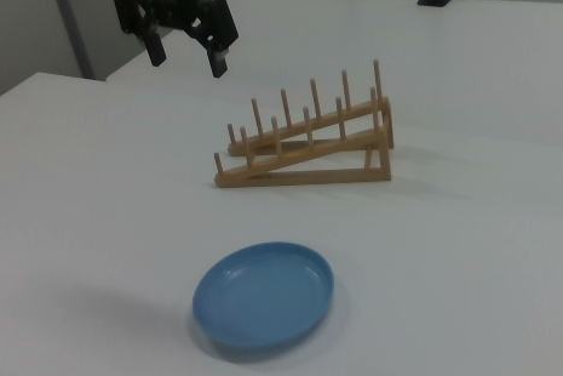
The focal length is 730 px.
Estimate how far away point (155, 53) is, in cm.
90.6
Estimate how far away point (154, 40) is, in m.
0.899
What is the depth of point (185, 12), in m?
0.827
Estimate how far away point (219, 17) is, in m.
0.817
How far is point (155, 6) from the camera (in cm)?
83.8
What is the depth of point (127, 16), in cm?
87.3
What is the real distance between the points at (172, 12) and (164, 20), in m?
0.030
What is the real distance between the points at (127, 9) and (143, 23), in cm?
2.8
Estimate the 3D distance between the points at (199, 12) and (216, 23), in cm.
3.9
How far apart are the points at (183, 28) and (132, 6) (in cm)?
8.1
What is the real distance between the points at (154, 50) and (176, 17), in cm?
9.1
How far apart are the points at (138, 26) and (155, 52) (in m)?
0.038
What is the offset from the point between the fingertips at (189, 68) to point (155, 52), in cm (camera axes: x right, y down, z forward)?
-4.3, -2.0, 0.4
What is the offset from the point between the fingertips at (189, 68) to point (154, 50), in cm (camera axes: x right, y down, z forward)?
-4.3, -2.2, 0.1
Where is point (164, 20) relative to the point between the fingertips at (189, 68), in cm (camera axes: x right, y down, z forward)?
-2.0, -5.0, -5.1
